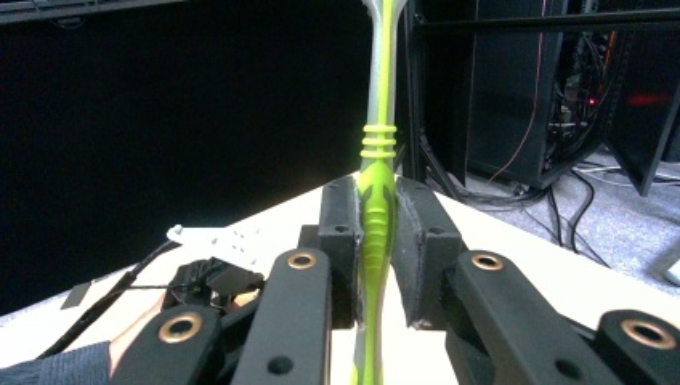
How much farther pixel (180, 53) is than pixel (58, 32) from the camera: 16.8 centimeters.
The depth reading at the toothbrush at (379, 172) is 9.6 centimeters.
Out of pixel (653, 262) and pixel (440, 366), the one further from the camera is pixel (653, 262).
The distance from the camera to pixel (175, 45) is 102.9 centimeters.
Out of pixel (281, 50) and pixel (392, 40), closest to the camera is pixel (392, 40).
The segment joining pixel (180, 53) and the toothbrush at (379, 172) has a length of 114.3 centimeters.
